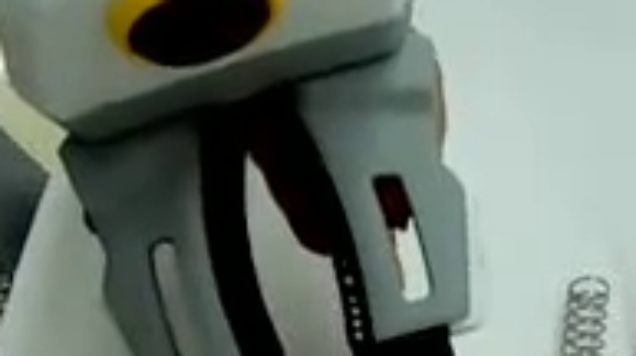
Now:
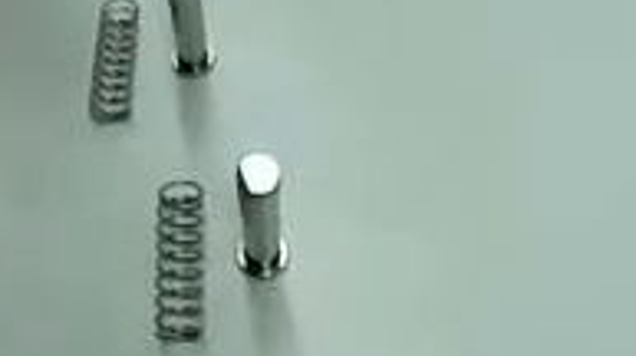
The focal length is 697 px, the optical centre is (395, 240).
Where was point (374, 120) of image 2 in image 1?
out of view
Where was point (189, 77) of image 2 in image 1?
out of view
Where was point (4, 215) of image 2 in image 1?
out of view
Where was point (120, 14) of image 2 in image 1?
[586, 290]
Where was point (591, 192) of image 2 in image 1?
out of view
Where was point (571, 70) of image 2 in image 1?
out of view
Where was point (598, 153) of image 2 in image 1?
out of view
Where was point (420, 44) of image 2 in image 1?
out of view
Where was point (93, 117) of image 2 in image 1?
out of view
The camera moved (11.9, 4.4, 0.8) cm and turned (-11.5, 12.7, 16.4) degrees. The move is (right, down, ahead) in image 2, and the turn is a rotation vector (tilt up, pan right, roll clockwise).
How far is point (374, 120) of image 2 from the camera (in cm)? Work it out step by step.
Same point in image 1: out of view, so can't triangulate
Depth ~ 25.5 cm
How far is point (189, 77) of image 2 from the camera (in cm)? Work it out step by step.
Same point in image 1: out of view, so can't triangulate
Depth ~ 25.1 cm
